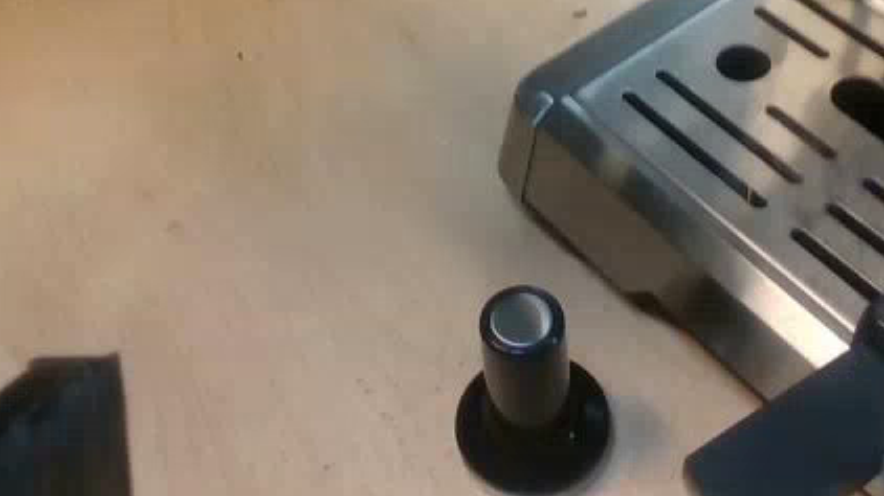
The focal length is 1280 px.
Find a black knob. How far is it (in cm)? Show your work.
Pixel: (533, 419)
Edge pixels: (458, 431), (583, 369)
Span in pixels = √((583 − 458)² + (431 − 369)²) = 140 px
True span ≈ 4.6 cm
Distance from the camera = focal length × true span / span in pixels = 1280 × 4.6 / 140 = 42.1 cm
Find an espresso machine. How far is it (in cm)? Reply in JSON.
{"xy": [880, 80], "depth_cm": 43.4}
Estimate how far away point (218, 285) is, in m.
0.469
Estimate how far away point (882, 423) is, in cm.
24.0
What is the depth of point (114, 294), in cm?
47.1
